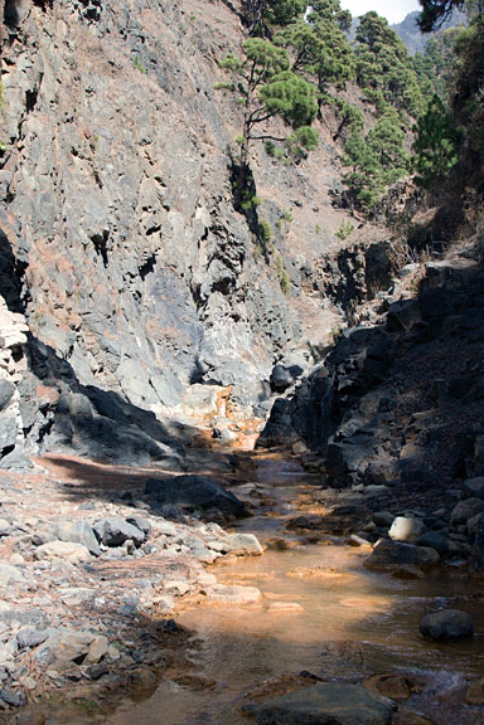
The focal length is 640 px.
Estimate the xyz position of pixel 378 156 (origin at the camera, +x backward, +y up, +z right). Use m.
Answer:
(-50.31, 15.87, 10.50)

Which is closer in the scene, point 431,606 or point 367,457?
point 431,606

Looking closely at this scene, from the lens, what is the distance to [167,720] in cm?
341

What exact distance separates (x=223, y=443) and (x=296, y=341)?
17590 mm

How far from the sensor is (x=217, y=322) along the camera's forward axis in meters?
31.1

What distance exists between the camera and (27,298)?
16794 millimetres

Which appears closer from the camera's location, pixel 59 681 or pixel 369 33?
pixel 59 681

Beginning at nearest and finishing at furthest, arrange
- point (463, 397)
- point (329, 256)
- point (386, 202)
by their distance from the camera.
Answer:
point (463, 397) → point (386, 202) → point (329, 256)

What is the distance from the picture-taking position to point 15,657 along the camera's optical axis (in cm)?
365

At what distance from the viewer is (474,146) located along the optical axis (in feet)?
66.5

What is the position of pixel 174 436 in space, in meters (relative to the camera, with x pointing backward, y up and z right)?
(-18.46, -2.13, -1.95)

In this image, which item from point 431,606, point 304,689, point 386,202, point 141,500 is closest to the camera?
point 304,689

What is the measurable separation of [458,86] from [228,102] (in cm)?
2333

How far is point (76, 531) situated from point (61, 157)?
1863cm

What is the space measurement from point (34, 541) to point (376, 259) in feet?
94.7

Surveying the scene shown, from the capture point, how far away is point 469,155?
20.7 meters

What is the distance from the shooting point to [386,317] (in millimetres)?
17697

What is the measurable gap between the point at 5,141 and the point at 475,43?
14.9 meters

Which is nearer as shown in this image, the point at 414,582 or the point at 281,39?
the point at 414,582

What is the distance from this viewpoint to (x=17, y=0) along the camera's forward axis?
20074 mm

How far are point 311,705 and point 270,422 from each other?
1838 centimetres

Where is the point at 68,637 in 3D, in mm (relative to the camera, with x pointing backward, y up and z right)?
(-3969, -1732, -1090)

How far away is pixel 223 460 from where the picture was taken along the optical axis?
52.4 feet
